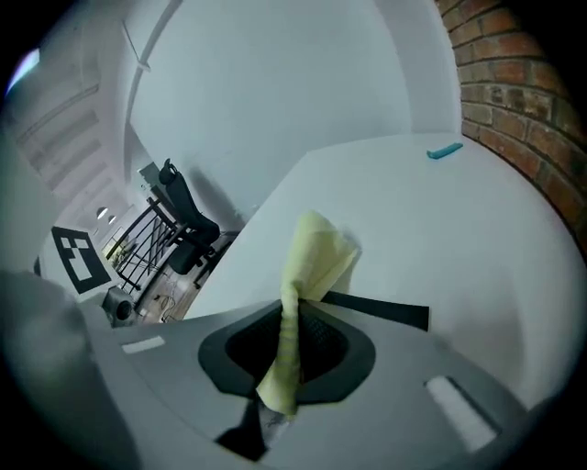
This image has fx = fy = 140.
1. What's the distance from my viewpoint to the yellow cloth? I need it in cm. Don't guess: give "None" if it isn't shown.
~12.3 centimeters
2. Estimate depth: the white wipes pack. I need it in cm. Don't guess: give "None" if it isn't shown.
None
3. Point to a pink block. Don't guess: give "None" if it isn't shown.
None
